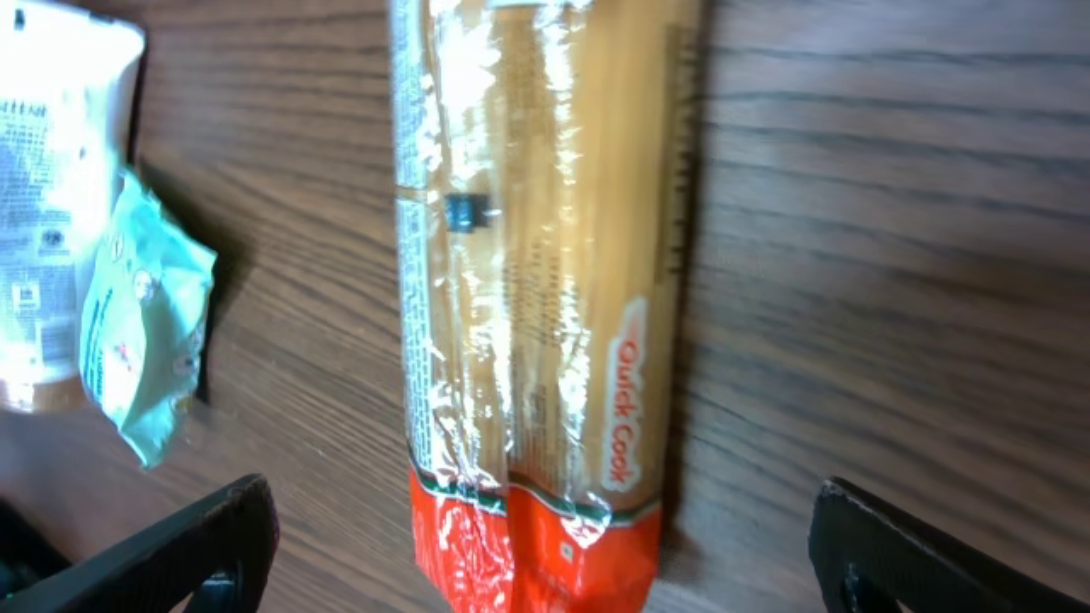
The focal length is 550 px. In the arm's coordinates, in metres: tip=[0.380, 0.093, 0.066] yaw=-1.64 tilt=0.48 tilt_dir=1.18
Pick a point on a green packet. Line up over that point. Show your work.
Green packet: at (145, 307)
Where the gripper would land: (618, 409)
Gap right in the image: about -0.206 m
Gap up in the image: about -0.004 m
Image right, in the arm's axes = (cos(yaw), sin(yaw)) = (cos(-1.64), sin(-1.64)) = (-0.069, -0.998)
Image up, in the arm's axes = (-sin(yaw), cos(yaw)) = (0.998, -0.069)
Move = gap right * image right + gap up * image up = -0.206 * (-0.069, -0.998) + (-0.004) * (0.998, -0.069) = (0.010, 0.206) m
Target = tip + move = (0.380, 0.093) + (0.010, 0.206) = (0.390, 0.299) m
Distance to move = sqrt(0.010^2 + 0.206^2) = 0.206 m
Lined up to begin with (within 0.02 m)? 0.206 >= 0.02, so no
